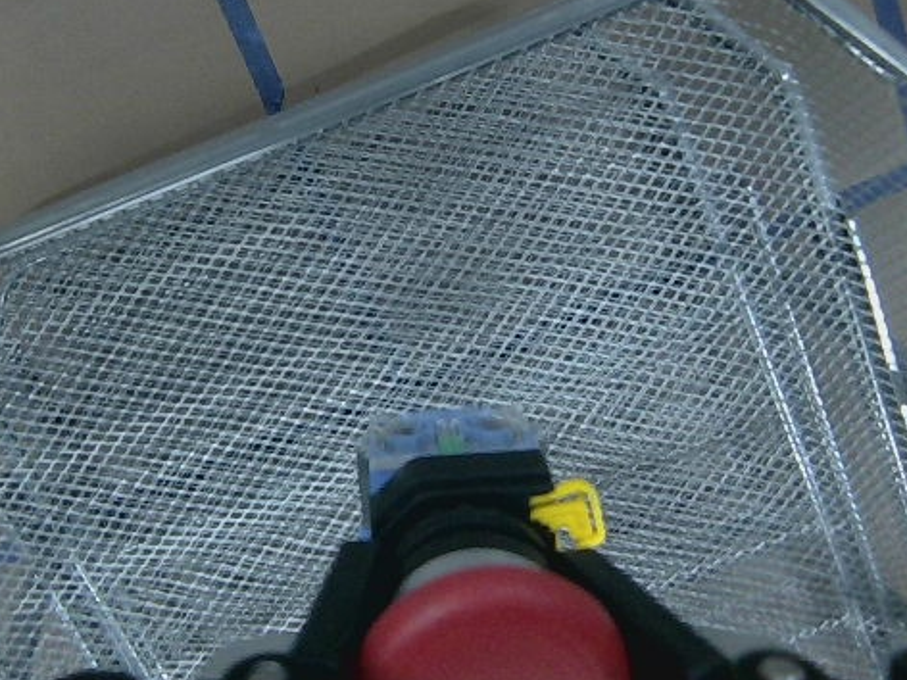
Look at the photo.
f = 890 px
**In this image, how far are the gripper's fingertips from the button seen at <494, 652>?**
Approximately 36 millimetres

